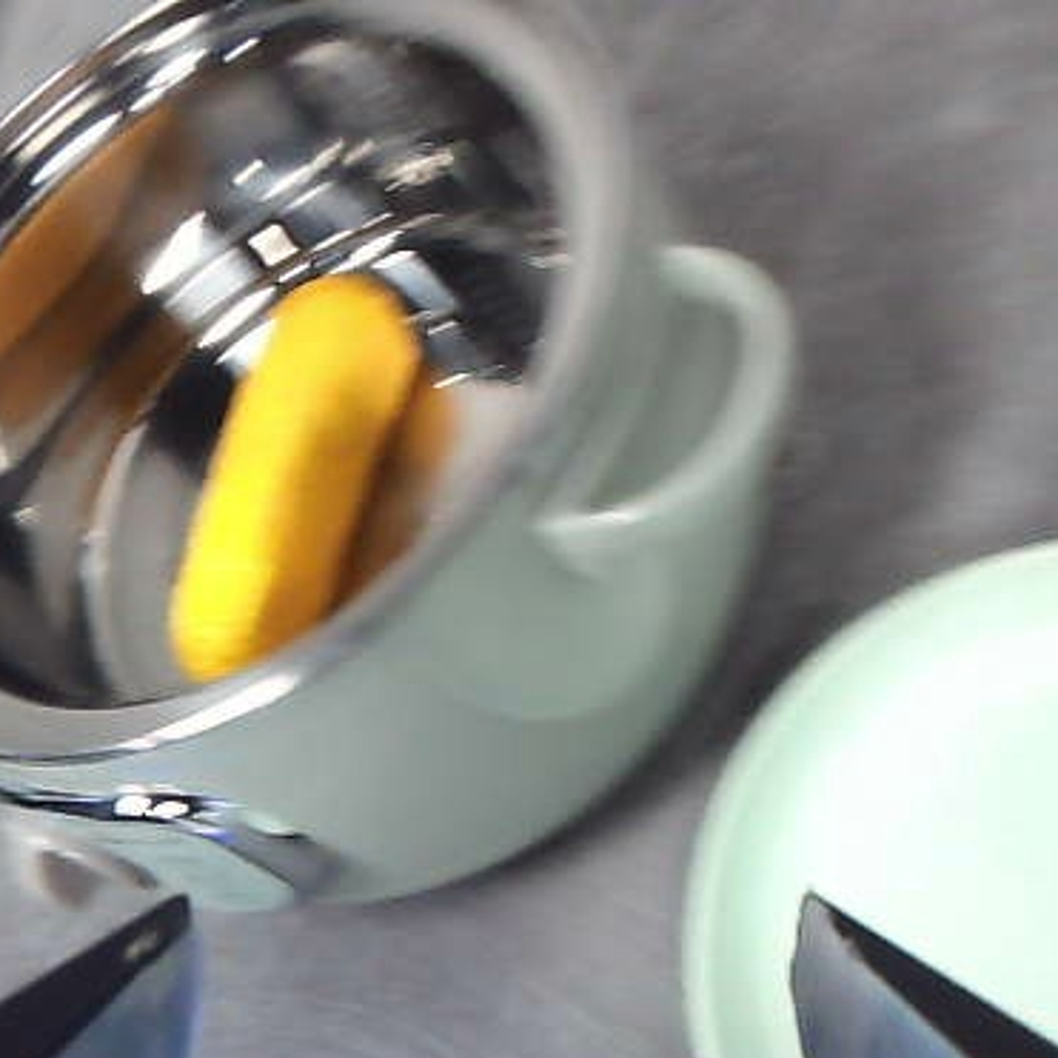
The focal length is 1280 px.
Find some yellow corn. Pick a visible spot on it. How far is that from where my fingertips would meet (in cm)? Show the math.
Where the fingertips would meet: at (497, 929), depth ≈ 13.4 cm
Yellow corn: at (292, 469), depth ≈ 35.2 cm
Ahead = object depth - fingertip depth = 35.2 - 13.4 = 21.8 cm
Right of the fingertips ≈ -5.7 cm
Down from the fingertips ≈ -8.4 cm
Total distance = √(ahead² + right² + down²) = √(21.8² + (-5.7)² + (-8.4)²) = 24.0 cm
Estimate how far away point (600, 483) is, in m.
0.260
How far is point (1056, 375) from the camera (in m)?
0.359
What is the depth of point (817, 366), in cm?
39.2
